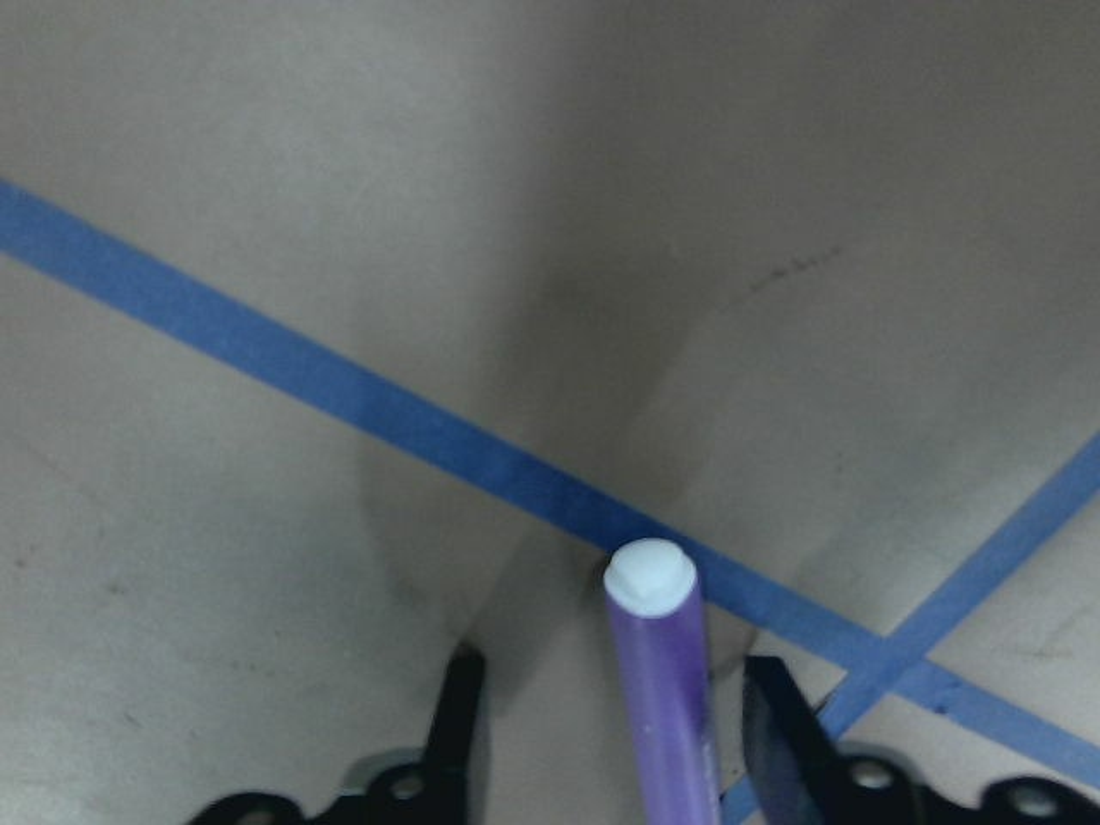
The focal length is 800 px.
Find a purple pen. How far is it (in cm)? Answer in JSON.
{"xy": [650, 580], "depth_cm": 13.0}
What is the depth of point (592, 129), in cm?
10.7
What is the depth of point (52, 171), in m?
0.10
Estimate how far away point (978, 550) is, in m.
0.14
